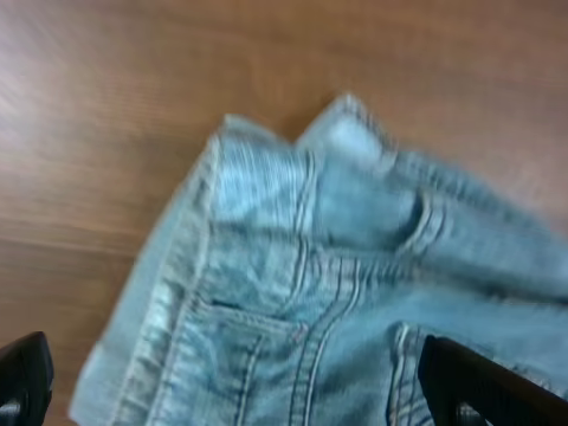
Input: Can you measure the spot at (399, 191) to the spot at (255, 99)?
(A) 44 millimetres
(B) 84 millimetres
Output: B
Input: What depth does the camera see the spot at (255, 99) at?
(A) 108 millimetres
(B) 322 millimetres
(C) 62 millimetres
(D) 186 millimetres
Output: D
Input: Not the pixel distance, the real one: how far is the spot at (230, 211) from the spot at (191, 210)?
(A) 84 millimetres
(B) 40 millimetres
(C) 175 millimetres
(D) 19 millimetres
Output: D
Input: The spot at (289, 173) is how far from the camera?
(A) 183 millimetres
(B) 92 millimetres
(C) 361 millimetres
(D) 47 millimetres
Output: A
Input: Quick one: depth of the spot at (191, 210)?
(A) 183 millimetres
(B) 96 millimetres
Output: A
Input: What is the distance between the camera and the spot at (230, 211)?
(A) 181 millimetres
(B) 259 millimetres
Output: A
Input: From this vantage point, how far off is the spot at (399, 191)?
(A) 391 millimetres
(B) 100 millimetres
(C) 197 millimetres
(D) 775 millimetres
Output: C
